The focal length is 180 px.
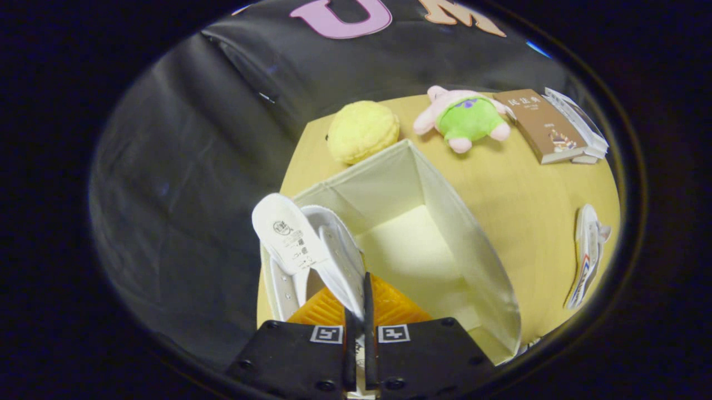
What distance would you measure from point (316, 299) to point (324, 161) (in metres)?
0.43

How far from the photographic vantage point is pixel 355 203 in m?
0.24

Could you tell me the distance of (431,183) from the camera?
0.595 ft

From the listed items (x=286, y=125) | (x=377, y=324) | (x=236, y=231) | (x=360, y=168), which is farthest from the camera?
(x=286, y=125)

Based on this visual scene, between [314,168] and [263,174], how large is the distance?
30.5cm

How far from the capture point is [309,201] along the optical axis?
0.703 feet

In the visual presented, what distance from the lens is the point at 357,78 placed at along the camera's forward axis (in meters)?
0.54

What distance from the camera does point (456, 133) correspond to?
26.6 centimetres

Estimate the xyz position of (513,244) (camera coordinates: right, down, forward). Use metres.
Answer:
(0.251, 0.072, 0.215)

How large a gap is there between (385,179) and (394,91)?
0.62 metres

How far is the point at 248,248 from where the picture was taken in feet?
1.67

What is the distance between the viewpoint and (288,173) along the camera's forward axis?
1.688 ft

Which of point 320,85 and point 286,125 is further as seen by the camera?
point 286,125

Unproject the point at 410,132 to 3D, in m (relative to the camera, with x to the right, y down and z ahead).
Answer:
(0.116, -0.200, 0.386)

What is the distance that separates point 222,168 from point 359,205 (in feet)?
1.80

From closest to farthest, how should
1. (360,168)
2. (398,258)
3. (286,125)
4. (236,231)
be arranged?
1. (360,168)
2. (398,258)
3. (236,231)
4. (286,125)

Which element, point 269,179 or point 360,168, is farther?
point 269,179

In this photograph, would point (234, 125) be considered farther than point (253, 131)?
No

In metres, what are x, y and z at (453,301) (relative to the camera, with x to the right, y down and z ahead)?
(0.140, 0.164, 0.214)

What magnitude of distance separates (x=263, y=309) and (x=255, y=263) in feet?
0.70

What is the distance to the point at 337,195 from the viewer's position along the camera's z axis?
217 millimetres

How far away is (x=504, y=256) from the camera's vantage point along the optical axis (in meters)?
0.22

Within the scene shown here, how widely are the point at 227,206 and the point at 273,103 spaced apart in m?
0.57
